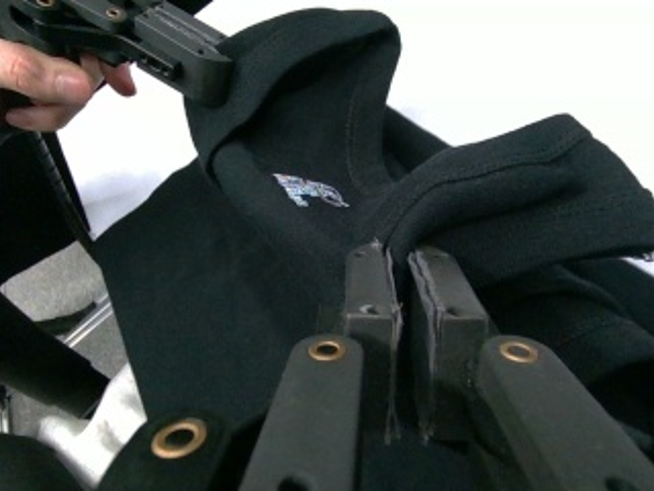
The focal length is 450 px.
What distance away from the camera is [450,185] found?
0.326 feet

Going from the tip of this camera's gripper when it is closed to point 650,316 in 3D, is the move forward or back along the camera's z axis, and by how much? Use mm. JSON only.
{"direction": "forward", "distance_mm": 39}

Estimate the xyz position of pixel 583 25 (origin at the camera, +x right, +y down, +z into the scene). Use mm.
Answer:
(144, -123, 239)

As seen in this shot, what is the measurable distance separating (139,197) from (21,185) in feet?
2.98

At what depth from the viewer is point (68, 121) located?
0.26m

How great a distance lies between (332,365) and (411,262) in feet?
0.13

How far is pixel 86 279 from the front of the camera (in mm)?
1369

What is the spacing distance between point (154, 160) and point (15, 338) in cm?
23.6

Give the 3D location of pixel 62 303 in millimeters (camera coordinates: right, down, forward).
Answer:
(-783, 173, 1355)

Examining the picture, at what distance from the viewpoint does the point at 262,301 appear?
9.26 inches

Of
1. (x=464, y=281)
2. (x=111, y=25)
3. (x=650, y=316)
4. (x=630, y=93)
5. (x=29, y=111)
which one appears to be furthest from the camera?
(x=29, y=111)

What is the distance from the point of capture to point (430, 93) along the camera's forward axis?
0.867ft

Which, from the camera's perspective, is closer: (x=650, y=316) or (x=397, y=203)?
(x=397, y=203)

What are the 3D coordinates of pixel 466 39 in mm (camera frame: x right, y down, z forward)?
(89, -130, 275)

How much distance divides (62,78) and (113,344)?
3.673 feet

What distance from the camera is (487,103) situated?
0.24m

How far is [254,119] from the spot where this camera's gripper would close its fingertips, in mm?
105

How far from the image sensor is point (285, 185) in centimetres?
16.6

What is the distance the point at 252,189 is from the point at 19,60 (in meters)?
0.12

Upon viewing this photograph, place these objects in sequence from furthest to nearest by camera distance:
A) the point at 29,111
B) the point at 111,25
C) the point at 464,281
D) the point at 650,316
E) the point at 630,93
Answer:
the point at 29,111
the point at 630,93
the point at 111,25
the point at 650,316
the point at 464,281

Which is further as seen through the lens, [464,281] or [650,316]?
[650,316]

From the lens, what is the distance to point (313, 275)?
0.421 ft

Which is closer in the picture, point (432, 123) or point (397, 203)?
point (397, 203)

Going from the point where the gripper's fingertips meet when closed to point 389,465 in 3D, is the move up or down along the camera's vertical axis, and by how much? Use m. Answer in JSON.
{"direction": "down", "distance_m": 0.075}

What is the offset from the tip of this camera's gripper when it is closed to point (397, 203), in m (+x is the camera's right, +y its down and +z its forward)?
(0.003, -0.017, 0.003)

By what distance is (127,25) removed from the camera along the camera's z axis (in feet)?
0.60

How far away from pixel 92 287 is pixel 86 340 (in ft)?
0.58
